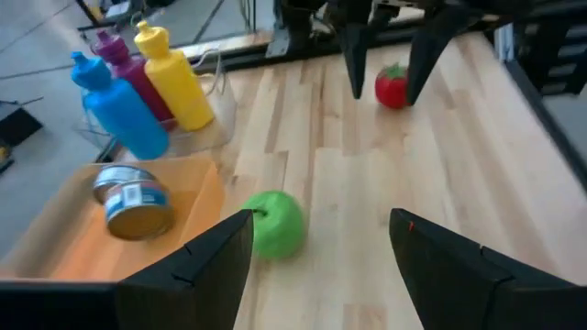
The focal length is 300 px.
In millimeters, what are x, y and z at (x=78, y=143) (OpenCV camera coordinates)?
(-1649, -183, 2229)

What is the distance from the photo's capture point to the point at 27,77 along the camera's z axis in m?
3.340

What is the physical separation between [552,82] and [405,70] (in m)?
0.428

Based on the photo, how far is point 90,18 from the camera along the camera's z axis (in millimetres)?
3705

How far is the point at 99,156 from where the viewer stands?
1.859 feet

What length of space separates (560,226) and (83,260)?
611mm

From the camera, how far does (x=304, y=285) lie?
0.338 meters

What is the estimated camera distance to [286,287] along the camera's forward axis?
34.1cm

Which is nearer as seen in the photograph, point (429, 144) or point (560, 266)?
point (560, 266)

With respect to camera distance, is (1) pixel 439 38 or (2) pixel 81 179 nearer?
(1) pixel 439 38

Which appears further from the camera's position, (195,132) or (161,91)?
(195,132)

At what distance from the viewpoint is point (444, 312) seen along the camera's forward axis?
0.247 feet

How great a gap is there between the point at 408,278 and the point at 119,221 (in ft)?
1.281

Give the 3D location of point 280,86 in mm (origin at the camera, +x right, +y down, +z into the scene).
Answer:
(-33, -168, 615)

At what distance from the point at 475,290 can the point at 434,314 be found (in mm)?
21

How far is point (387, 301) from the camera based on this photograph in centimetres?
30.7

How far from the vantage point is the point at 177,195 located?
0.473m
